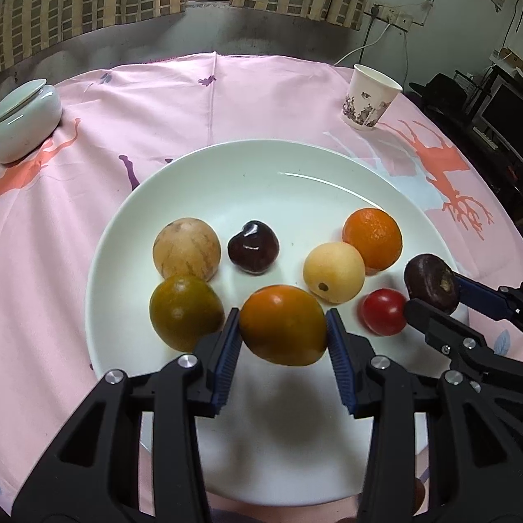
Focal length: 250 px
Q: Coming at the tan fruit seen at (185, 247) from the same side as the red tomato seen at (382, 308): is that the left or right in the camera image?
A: right
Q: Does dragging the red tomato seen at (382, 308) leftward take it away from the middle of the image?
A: no
